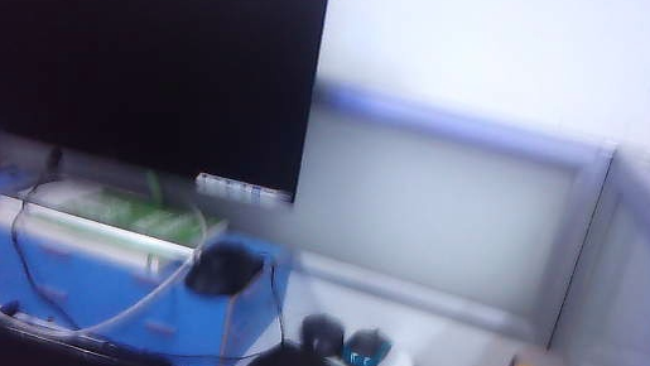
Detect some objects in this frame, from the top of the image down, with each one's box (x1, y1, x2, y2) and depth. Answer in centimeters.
- white cable: [47, 204, 208, 338]; 70.8 cm
- black computer mouse: [186, 242, 264, 295]; 71.7 cm
- black computer mouse: [300, 314, 345, 357]; 82.9 cm

